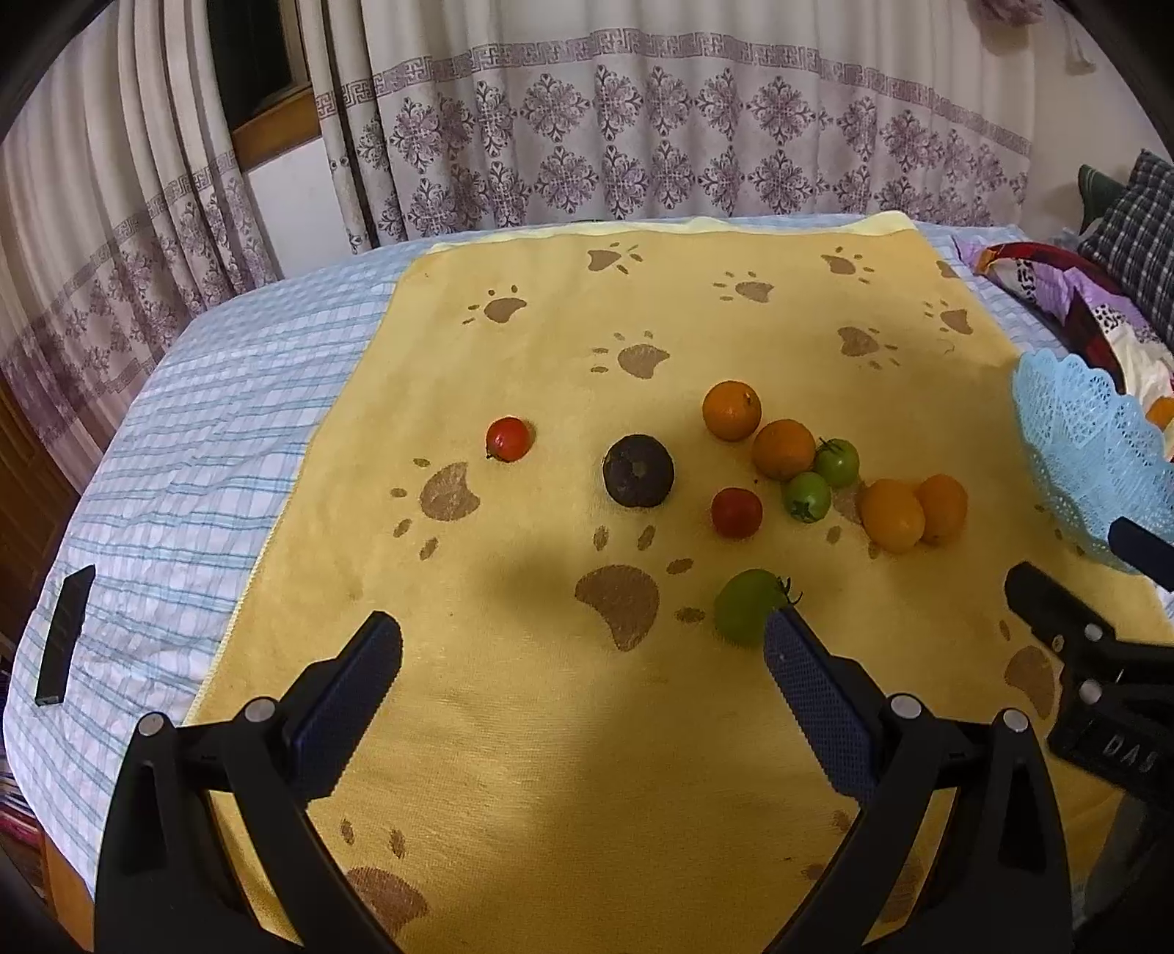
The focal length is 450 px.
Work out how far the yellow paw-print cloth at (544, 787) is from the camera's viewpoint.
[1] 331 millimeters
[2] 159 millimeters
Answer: 2
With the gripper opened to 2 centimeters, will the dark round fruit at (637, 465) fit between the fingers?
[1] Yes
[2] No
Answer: 2
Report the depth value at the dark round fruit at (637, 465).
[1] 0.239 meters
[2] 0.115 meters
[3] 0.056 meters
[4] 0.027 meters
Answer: 1
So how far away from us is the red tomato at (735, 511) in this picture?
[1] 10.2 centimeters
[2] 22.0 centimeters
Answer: 2
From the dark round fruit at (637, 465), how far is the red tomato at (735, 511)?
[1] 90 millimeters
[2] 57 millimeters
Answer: 2
